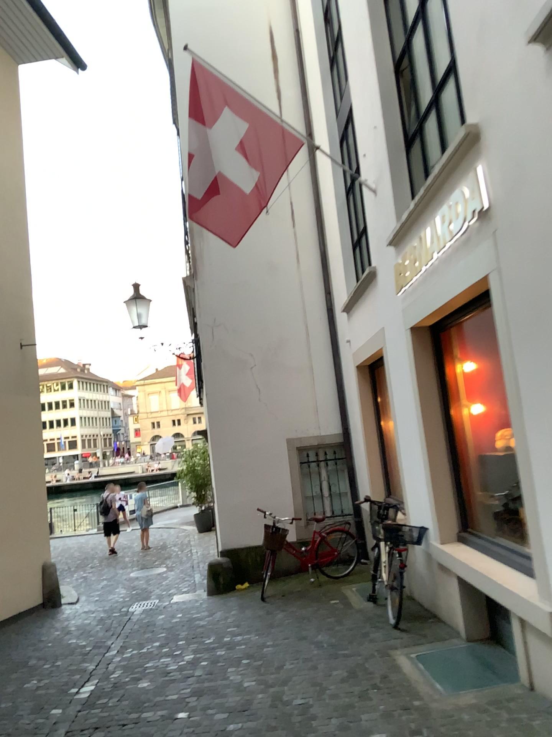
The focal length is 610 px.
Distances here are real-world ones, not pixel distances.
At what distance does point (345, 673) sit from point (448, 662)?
2.44ft

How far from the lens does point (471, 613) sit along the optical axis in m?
4.59

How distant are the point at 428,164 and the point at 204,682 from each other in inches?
175

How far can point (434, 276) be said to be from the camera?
14.7ft

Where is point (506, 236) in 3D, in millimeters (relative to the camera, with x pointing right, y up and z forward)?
(1269, 682, 3361)

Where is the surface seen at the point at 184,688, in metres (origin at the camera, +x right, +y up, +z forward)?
(-0.69, -2.50, 4.69)

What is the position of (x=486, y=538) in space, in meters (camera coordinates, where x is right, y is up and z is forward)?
(1.55, -1.30, 4.49)

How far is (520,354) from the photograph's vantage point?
3393 mm

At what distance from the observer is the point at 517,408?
345cm

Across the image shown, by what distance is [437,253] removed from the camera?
14.4 ft

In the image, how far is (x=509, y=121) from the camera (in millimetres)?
3156

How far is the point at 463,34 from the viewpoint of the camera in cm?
372

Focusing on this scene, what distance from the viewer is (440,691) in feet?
12.9

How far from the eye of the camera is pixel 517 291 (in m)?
3.36
